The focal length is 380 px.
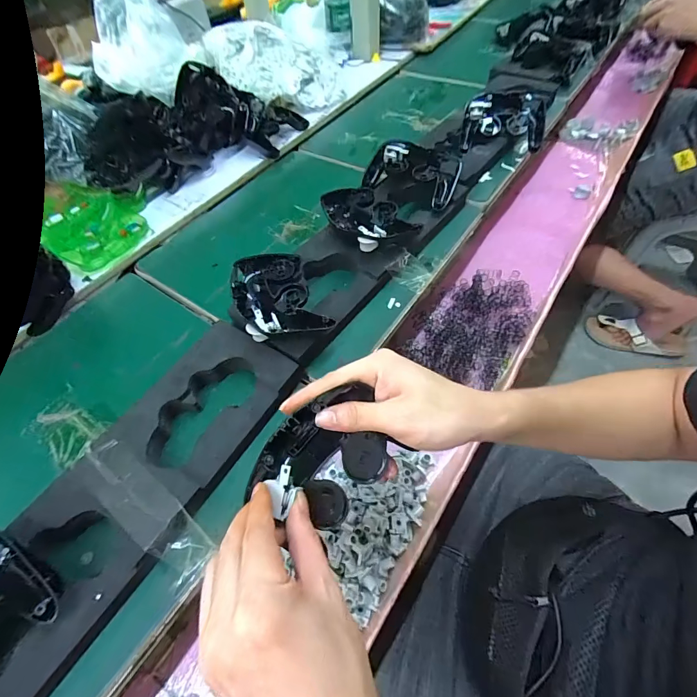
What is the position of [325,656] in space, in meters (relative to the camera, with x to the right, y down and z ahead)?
(-0.013, 0.151, 0.188)

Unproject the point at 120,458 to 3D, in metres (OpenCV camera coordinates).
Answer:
(-0.227, 0.109, 0.361)

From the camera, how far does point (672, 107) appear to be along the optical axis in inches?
41.49

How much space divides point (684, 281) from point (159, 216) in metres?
1.896

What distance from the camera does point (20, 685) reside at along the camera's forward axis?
0.914ft

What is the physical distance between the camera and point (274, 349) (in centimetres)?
43.4

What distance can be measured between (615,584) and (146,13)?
1094mm

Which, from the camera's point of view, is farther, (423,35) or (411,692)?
(423,35)

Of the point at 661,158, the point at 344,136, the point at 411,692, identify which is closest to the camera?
the point at 411,692

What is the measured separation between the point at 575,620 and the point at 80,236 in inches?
30.83

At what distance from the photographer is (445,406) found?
0.896 ft

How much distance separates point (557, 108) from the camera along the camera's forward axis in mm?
801

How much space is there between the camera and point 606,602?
0.346 meters

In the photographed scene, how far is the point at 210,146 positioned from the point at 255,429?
60.8 cm

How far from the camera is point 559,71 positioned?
809 mm

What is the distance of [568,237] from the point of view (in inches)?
27.52

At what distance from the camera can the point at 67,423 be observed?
41.8cm

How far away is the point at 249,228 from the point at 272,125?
0.281 meters

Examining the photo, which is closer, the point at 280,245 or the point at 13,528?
the point at 13,528

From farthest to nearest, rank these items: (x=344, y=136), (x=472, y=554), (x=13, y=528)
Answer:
(x=344, y=136) > (x=472, y=554) > (x=13, y=528)

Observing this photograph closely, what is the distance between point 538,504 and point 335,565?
0.267 metres

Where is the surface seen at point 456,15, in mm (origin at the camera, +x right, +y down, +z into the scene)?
(309, -974, 1090)

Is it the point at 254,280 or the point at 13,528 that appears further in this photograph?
the point at 254,280
